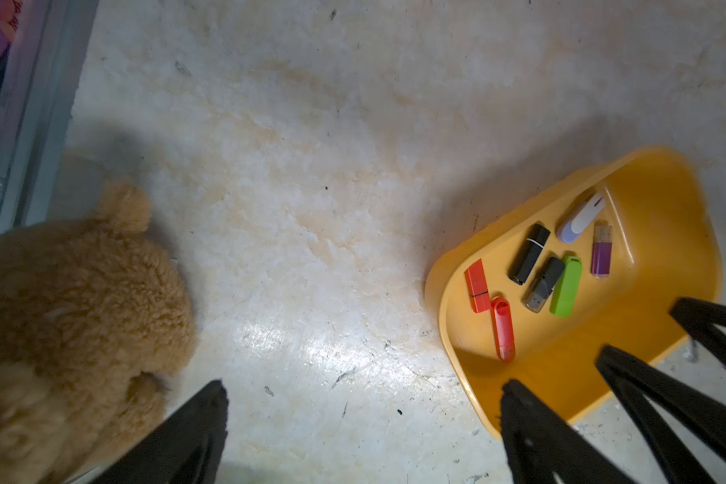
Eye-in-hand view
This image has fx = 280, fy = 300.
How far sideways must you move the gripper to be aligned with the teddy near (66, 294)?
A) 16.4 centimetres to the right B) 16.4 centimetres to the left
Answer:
B
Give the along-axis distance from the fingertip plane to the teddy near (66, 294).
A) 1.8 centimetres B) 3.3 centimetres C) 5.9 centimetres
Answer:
C
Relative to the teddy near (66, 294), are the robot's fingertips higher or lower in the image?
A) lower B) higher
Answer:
A
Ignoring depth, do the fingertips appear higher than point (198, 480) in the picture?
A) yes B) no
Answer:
A
